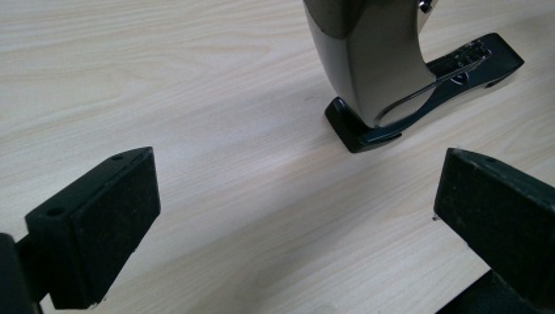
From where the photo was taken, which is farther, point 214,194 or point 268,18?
point 268,18

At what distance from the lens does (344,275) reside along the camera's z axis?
184 mm

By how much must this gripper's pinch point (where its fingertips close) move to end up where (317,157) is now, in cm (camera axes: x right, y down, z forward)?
(2.1, -0.6, 10.3)

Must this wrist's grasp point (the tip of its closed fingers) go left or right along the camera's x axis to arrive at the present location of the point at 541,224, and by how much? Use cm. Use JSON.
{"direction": "right", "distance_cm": 4.5}

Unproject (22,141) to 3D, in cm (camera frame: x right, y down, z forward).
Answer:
(-16.0, -0.9, 17.8)

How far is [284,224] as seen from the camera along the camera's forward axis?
0.623 ft

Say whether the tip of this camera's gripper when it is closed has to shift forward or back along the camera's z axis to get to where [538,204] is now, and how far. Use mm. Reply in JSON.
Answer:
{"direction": "back", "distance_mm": 53}

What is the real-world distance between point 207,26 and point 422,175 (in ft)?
0.722

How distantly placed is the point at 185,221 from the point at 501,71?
1.065 ft

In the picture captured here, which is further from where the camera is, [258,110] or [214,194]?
[258,110]

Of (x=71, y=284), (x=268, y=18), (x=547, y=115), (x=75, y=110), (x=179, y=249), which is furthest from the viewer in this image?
(x=547, y=115)

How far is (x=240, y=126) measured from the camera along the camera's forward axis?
0.700ft

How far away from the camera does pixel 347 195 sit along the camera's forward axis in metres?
0.208

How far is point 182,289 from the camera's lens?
0.532ft

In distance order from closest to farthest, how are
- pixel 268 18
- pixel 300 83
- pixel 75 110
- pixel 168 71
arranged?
pixel 75 110
pixel 168 71
pixel 300 83
pixel 268 18

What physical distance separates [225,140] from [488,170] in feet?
0.533

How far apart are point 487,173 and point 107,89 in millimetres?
226

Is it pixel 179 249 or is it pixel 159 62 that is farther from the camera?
pixel 159 62

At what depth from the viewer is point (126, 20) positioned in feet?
0.760

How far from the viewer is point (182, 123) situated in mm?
204

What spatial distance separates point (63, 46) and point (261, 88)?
151mm

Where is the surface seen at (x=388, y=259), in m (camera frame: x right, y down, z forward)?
(0.077, 0.071, 0.194)

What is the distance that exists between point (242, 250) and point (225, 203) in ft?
0.106

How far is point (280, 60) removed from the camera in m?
0.246

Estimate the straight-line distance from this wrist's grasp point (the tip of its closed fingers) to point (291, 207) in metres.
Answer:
0.088

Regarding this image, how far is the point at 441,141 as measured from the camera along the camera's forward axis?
24.6cm

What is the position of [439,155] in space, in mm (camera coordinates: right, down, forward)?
(139, -1, 240)
